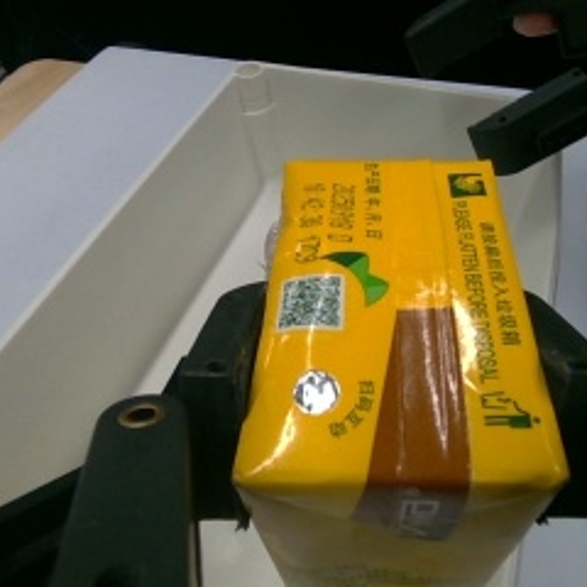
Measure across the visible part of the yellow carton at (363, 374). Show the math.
Actual span ~ 4.1 cm
Edge pixels: (255, 374), (541, 374)
Span in pixels = 541 - 255 = 286 px
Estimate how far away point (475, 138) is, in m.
0.180
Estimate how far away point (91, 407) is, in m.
0.251
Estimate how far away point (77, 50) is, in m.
1.198
